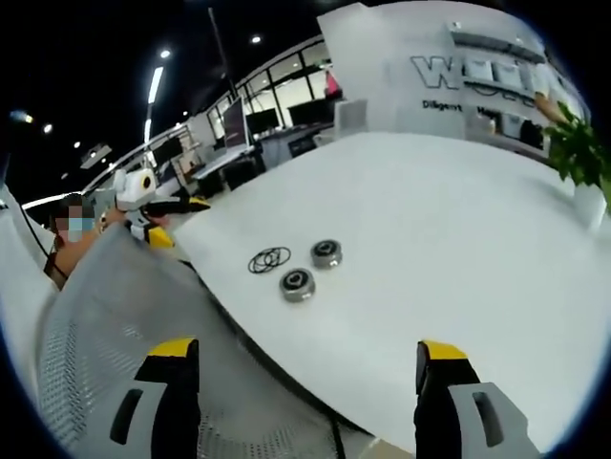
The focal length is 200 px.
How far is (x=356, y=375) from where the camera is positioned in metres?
0.148

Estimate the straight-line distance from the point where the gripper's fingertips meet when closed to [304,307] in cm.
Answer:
10.2

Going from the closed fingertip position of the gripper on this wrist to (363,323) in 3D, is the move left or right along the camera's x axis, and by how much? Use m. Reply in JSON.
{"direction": "right", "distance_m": 0.052}

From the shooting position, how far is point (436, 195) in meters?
0.347

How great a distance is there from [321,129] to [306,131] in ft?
0.669

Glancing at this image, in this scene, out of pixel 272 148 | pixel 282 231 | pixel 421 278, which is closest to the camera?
pixel 421 278

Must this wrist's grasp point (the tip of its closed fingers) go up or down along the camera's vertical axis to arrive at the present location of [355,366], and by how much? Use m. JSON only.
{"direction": "down", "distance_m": 0.050}

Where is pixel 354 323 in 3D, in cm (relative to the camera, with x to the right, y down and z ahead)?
(4.8, 8.2, 19.3)

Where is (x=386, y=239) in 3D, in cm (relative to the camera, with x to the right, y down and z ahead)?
(11.6, -0.6, 28.4)

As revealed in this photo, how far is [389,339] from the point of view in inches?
6.59

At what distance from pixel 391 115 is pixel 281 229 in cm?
237.0

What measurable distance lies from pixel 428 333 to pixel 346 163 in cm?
59.0

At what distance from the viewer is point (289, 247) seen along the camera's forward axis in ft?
1.072

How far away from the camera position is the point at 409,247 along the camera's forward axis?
25.8 cm

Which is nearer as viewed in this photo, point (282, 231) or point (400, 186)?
point (282, 231)

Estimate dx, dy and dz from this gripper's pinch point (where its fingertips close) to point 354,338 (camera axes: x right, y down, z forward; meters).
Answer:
(0.042, 0.031, 0.054)

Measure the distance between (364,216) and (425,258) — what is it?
0.466ft

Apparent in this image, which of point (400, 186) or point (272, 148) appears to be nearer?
point (400, 186)

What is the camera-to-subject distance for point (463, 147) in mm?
594

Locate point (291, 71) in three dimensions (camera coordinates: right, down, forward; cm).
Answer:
(-30.7, -321.3, 273.6)

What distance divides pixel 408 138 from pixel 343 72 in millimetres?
1900

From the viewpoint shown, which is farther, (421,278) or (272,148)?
(272,148)

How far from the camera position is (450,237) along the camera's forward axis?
24.7 cm

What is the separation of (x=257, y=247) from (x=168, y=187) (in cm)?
388.9

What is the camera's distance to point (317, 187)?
1.644 feet

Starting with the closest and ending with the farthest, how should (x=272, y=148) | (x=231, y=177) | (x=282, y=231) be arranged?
(x=282, y=231) → (x=272, y=148) → (x=231, y=177)

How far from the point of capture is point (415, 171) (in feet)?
1.518
